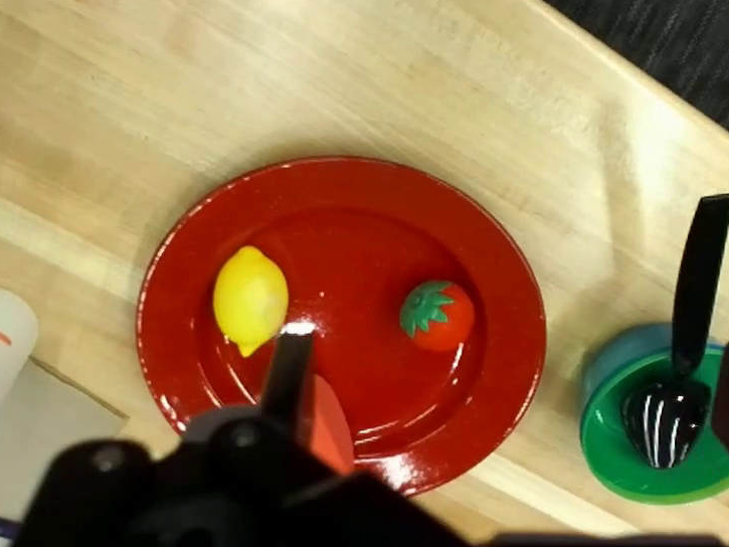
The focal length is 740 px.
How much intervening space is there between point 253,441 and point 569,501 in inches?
19.26

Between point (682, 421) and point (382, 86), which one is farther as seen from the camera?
point (682, 421)

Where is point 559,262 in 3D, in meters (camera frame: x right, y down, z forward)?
(0.122, -0.007, 0.459)

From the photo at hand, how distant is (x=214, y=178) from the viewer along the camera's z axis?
0.439m

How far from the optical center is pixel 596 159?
42.9 cm

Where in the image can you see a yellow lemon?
(251, 301)

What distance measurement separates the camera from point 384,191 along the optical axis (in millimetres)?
426

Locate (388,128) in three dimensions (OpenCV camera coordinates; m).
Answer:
(0.014, -0.084, 0.425)

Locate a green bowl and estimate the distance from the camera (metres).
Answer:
(633,484), 0.491 metres

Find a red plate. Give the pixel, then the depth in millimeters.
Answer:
[362,242], 454 millimeters

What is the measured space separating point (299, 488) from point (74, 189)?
39.0 cm

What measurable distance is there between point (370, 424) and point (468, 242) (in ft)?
0.522

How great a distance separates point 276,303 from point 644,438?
0.252m

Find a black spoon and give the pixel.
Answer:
(667, 418)

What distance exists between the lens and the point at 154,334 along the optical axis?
46.8 cm

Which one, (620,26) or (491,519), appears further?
(620,26)

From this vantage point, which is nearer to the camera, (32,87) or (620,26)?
(32,87)

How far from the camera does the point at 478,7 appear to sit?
0.396 metres

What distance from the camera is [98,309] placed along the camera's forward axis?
47.8cm

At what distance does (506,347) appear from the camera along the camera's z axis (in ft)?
1.531

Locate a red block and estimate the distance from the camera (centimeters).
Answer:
[331, 428], 47.0 centimeters

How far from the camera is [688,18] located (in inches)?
47.27
